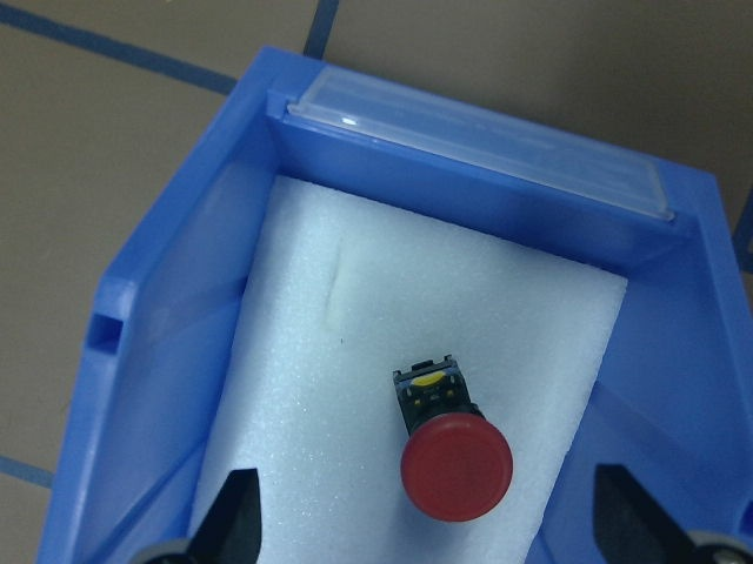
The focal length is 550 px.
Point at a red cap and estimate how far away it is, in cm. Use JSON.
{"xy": [455, 467], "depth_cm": 18.3}
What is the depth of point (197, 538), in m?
0.113
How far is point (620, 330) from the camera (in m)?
0.249
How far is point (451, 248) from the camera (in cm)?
25.5
